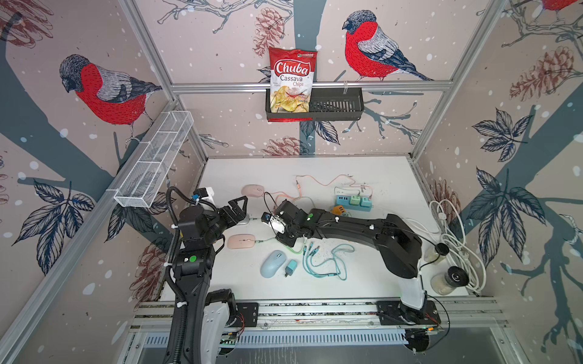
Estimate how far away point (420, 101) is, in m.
1.021
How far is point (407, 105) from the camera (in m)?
1.049
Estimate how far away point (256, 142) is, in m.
1.213
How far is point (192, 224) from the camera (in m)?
0.520
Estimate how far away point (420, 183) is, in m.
1.133
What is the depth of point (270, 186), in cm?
110.3
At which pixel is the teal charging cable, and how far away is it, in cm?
(329, 268), 85.1 cm
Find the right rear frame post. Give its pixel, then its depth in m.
(424, 134), 1.143 m
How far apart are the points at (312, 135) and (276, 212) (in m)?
0.620
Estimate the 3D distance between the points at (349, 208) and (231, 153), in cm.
71.9
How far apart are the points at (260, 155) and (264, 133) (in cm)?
14.8
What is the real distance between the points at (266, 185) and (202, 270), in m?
0.628
